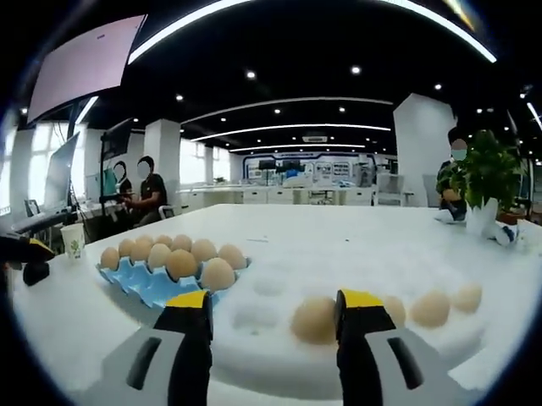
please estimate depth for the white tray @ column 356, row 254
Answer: Around 25 cm.
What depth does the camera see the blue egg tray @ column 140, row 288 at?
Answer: That's 14 cm.
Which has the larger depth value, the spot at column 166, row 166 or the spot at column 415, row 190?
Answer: The spot at column 166, row 166 lies farther out.
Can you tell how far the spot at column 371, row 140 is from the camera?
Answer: The spot at column 371, row 140 sits about 504 cm away.
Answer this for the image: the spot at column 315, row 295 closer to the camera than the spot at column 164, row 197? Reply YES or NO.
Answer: YES
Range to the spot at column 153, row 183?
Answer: Roughly 172 cm from the viewpoint.
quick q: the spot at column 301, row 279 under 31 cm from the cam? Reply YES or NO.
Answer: YES
